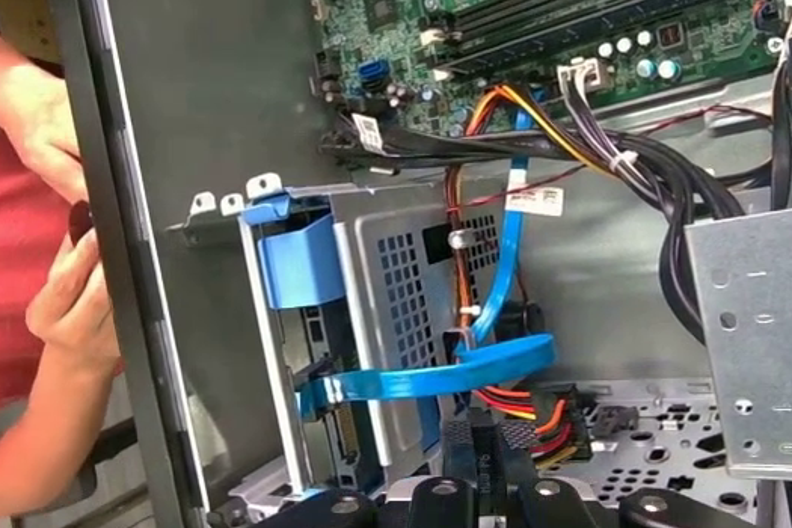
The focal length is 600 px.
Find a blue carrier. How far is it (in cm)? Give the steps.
Position in the image: (297, 261)
Opposite edges: (295, 232), (307, 306)
Apparent size = sqrt((307 - 295)**2 + (306 - 232)**2) = 75 px
True size ~ 2.6 cm
Distance = focal length * true size / apparent size = 600 * 2.6 / 75 = 20.8 cm
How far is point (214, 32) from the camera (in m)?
0.29
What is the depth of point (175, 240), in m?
0.24
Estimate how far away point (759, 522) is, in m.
0.18
